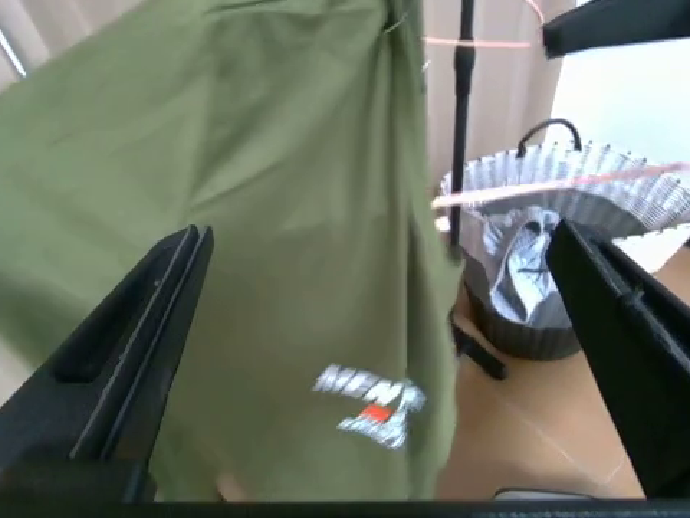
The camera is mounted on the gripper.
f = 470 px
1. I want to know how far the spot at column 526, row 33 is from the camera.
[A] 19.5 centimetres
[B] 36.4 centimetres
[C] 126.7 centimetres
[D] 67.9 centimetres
C
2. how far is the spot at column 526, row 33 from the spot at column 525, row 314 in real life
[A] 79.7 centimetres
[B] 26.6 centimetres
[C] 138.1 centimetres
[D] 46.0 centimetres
A
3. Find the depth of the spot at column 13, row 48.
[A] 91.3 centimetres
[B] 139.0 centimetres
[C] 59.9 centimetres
C
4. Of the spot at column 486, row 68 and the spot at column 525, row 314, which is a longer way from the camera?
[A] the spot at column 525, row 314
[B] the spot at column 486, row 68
B
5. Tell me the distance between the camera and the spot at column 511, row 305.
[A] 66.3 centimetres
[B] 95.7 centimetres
B
